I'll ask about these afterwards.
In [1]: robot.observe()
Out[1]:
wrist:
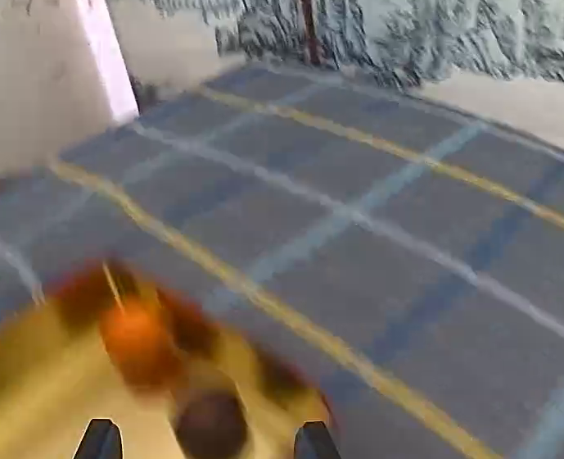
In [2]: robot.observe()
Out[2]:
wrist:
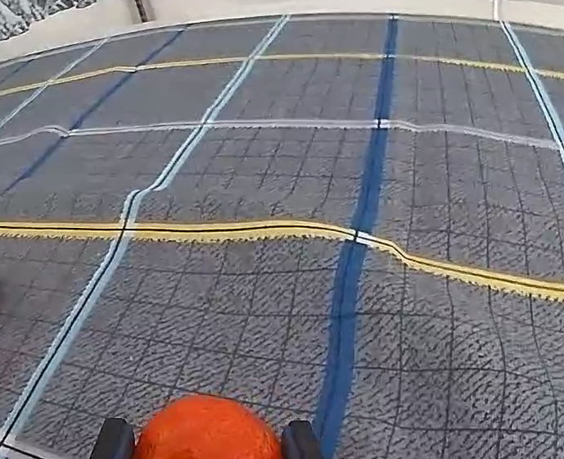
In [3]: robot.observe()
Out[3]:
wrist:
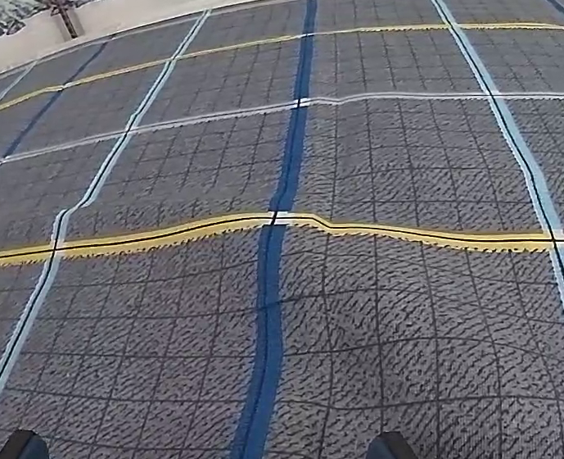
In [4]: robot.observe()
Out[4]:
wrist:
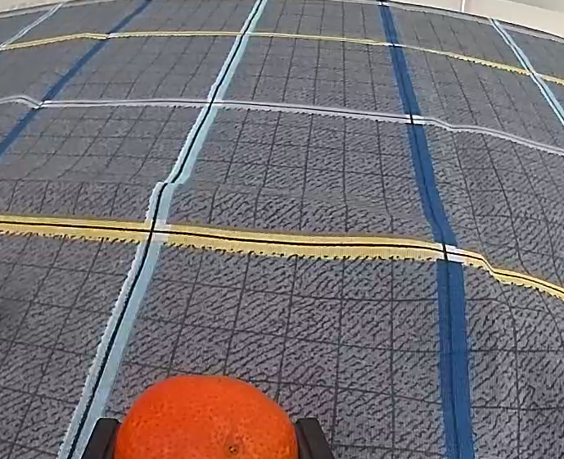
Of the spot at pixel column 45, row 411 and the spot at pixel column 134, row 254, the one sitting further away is the spot at pixel column 134, row 254.
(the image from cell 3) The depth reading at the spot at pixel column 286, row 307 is 16.2 centimetres.
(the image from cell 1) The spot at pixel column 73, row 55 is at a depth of 103.1 centimetres.
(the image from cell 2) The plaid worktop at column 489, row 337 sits 15.0 centimetres from the camera.
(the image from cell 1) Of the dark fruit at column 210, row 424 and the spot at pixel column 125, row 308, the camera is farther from the spot at pixel column 125, row 308.
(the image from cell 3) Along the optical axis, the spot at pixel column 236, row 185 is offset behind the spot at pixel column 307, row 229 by 3.1 centimetres.
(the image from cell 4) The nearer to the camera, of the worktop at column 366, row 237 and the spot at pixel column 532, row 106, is the worktop at column 366, row 237.
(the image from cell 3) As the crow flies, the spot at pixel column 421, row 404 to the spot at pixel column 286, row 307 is 5.7 centimetres.
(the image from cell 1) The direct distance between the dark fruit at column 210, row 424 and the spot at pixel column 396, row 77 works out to 61.1 centimetres.
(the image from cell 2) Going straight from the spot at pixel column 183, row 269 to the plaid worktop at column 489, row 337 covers 11.9 centimetres.
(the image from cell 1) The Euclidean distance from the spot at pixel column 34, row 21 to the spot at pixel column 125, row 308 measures 93.5 centimetres.
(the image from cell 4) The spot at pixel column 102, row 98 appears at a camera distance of 27.1 centimetres.
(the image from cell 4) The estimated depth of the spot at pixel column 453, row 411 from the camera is 13.2 centimetres.
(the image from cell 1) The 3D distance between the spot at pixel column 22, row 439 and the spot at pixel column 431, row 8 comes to 65.7 centimetres.
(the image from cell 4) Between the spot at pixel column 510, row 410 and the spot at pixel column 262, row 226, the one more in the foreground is the spot at pixel column 510, row 410.
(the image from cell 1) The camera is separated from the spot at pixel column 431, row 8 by 61.1 centimetres.
